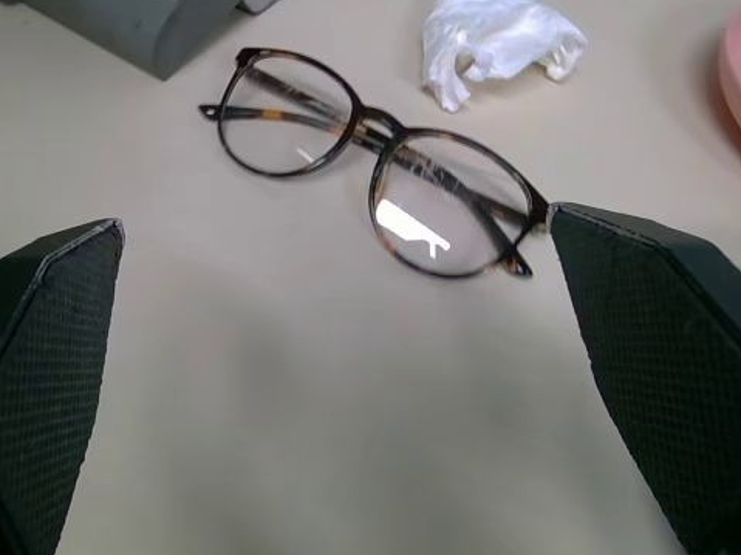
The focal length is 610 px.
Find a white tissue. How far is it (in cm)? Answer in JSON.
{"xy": [492, 23], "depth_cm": 26.9}
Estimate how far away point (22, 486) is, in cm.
6.3
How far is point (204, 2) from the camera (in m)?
0.257
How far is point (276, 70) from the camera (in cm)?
26.9
